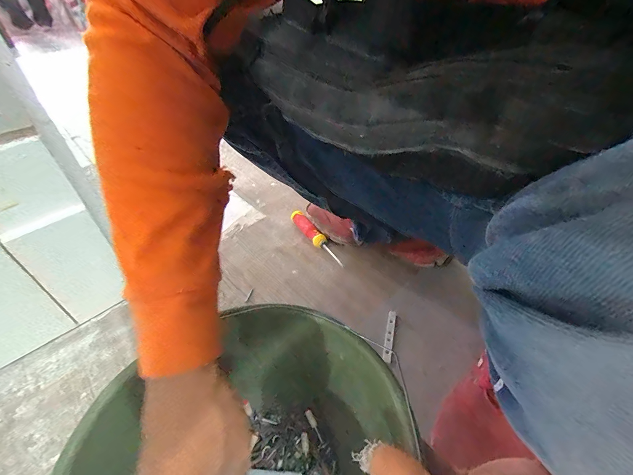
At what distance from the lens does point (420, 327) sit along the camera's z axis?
47.1 centimetres

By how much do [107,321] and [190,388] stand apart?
0.396m

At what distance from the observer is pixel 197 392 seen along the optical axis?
0.661 feet

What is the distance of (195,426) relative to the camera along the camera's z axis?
19.9cm

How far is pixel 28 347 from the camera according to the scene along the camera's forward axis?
1.511 ft

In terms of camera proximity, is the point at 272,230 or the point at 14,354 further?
the point at 272,230

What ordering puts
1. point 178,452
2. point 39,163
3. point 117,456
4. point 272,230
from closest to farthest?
point 178,452 → point 117,456 → point 39,163 → point 272,230

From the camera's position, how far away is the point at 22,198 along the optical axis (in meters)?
0.380

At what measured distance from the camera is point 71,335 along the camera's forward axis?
0.484m

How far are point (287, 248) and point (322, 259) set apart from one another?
7.7 centimetres

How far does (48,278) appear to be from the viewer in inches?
17.45

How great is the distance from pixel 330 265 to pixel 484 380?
11.42 inches

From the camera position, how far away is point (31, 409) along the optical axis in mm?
407

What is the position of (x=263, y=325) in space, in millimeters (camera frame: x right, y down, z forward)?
(-53, 89, 318)

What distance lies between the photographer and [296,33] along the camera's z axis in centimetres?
20.5

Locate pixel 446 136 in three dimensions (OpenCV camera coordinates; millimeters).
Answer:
(65, -50, 157)

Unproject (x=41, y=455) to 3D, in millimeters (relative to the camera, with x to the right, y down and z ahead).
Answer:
(-322, 255, 368)

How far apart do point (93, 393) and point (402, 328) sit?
440 mm

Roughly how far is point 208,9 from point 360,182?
0.697ft

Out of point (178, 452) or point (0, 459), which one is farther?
point (0, 459)

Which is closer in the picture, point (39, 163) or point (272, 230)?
point (39, 163)

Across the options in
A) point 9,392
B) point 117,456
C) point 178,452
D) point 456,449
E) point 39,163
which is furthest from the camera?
point 9,392

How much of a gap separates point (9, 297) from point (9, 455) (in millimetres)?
189
